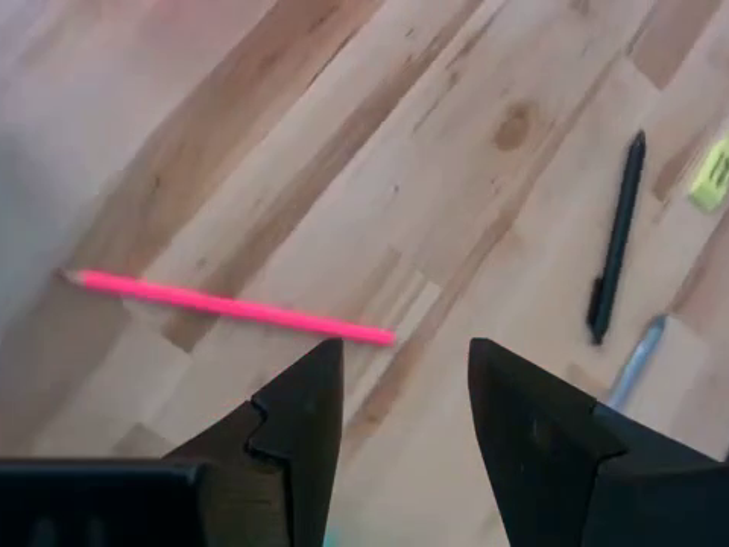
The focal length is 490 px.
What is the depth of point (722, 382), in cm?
33.3
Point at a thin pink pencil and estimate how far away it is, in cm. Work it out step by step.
Position in the image: (94, 280)
Endpoints: (64, 274), (394, 341)
Apparent size = √((394 - 64)² + (341 - 274)²) = 337 px
True size ≈ 17.3 cm
Depth = focal length × true size / apparent size = 490 × 17.3 / 337 = 25.2 cm
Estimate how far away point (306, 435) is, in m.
0.07
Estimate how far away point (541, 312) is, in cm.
30.4
